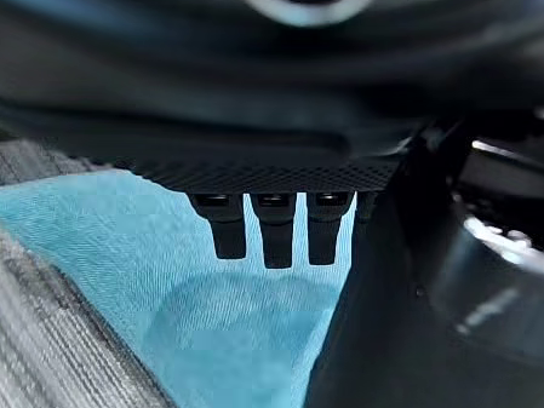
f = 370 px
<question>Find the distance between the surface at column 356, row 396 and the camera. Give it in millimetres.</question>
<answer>62 millimetres</answer>
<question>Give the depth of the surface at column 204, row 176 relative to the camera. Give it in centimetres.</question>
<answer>8.5 centimetres</answer>
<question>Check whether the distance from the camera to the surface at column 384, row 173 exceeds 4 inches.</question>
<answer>no</answer>
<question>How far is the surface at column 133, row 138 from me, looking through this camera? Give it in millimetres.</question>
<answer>69 millimetres</answer>
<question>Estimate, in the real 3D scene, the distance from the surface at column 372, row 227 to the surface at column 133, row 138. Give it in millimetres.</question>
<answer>46 millimetres</answer>
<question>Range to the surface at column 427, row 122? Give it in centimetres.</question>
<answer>5.5 centimetres</answer>
